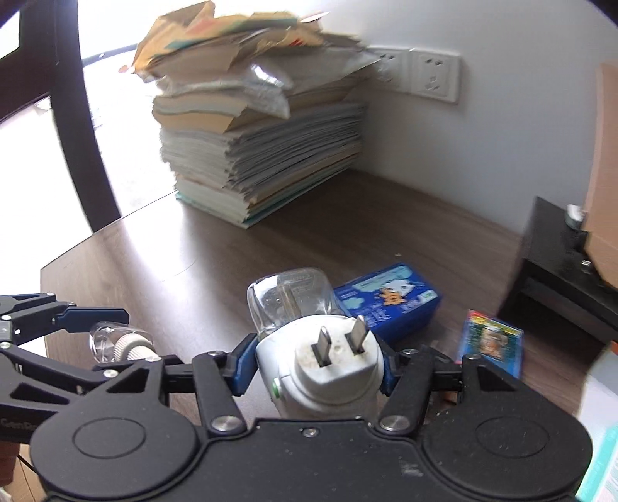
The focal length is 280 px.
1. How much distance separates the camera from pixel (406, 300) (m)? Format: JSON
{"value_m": 0.230}
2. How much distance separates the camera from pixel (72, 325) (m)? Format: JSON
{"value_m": 0.146}
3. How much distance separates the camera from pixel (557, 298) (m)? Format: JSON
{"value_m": 0.231}
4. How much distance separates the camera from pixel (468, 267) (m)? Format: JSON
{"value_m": 0.306}
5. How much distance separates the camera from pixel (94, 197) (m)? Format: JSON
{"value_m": 0.533}
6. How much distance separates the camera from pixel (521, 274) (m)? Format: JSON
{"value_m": 0.207}
